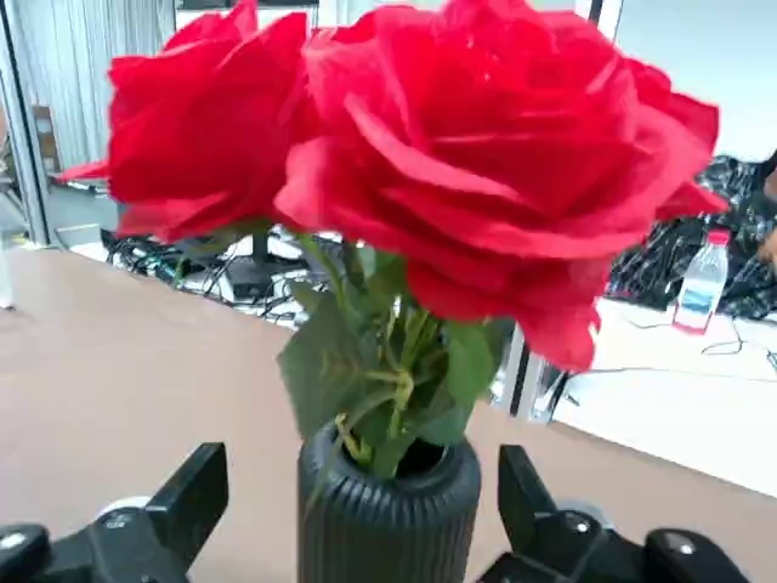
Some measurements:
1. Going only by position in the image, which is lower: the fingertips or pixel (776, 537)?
Pixel (776, 537)
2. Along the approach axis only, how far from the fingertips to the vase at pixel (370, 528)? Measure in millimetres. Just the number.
24
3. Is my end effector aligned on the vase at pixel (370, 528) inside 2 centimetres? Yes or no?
No
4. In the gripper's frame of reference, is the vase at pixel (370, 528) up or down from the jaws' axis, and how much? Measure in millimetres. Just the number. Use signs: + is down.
44
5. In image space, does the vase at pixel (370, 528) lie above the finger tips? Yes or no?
No
